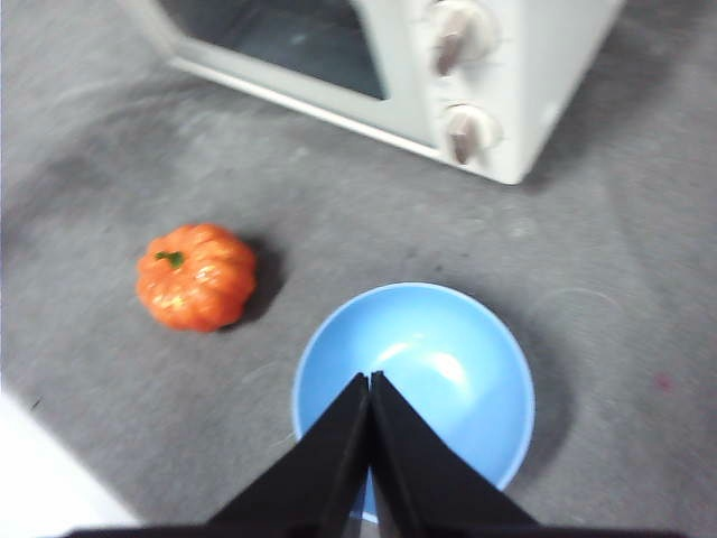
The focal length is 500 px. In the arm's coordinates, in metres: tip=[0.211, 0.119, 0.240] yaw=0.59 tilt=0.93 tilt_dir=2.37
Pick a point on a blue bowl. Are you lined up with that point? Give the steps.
Blue bowl: pixel (412, 388)
Going straight down, the gripper lands at: (460, 495)
Error right in the image ≈ -0.025 m
Error up in the image ≈ 0.065 m
Image right, in the arm's axes = (cos(yaw), sin(yaw)) = (cos(0.59), sin(0.59)) = (0.831, 0.556)
Image up, in the arm's axes = (-sin(yaw), cos(yaw)) = (-0.556, 0.831)
Move = error right * image right + error up * image up = -0.025 * (0.831, 0.556) + 0.065 * (-0.556, 0.831) = (-0.057, 0.040) m
Goal = tip + move = (0.211, 0.119) + (-0.057, 0.040) = (0.154, 0.159) m
Distance to move = sqrt((-0.057)^2 + 0.040^2) = 0.070 m
Lined up (within 0.02 m)? 0.070 >= 0.02, so no
